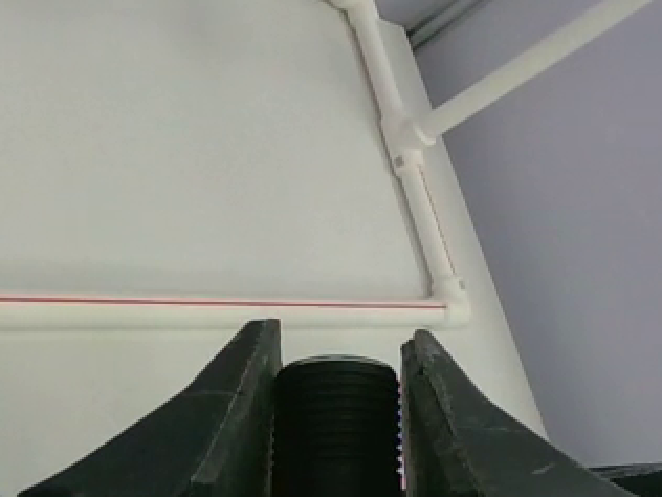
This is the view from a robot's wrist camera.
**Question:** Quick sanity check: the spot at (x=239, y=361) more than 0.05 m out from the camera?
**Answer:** yep

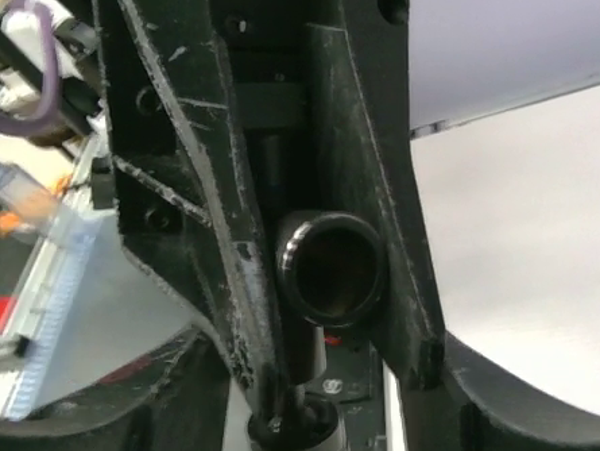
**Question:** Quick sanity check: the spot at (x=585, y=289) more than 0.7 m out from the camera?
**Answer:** nope

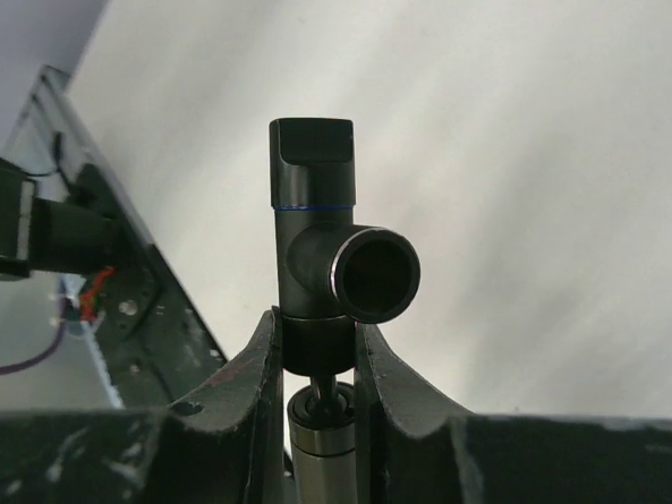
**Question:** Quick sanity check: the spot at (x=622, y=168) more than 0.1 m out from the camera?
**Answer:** yep

